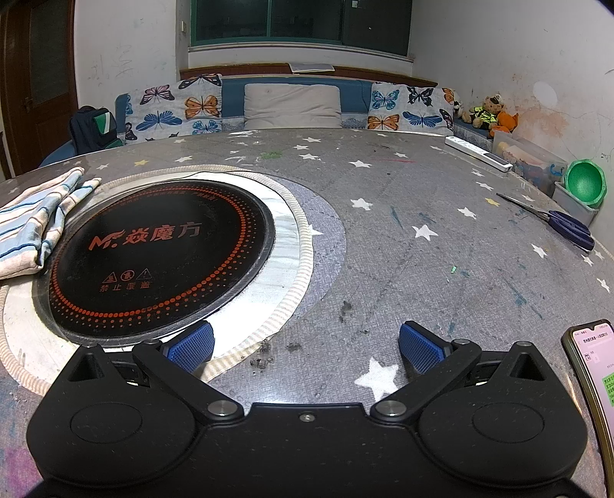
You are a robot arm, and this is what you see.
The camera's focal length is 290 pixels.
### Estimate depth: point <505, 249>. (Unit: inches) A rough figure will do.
approx. 9 inches

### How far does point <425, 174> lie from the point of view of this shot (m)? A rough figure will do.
approx. 0.37 metres

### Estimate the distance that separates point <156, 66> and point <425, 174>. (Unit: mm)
approx. 1969 millimetres

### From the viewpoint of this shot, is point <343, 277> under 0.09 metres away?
no

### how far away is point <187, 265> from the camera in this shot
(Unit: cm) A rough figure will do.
approx. 20 centimetres

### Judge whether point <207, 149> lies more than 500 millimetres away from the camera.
no

